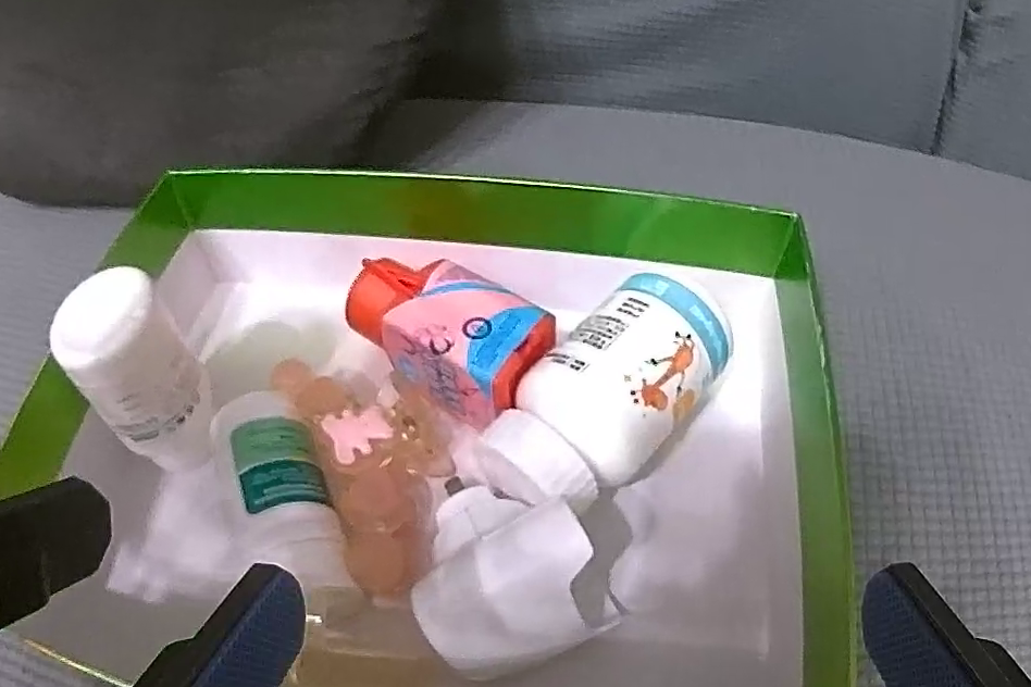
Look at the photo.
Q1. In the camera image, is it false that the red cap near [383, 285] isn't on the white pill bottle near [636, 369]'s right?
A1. No.

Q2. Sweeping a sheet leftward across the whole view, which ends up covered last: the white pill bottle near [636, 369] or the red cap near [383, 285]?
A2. The red cap.

